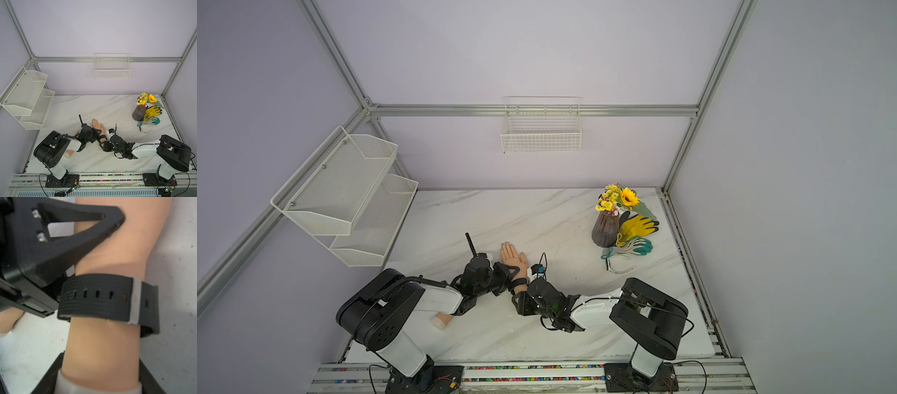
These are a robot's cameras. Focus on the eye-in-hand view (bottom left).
State the distance between the gripper fingertips and the forearm at pixel [102, 342]. [cm]
4
Q: fingertip offset to the watch at pixel [108, 297] in gripper frame in cm? Count right and up and forward as positive.
(+1, +6, -1)
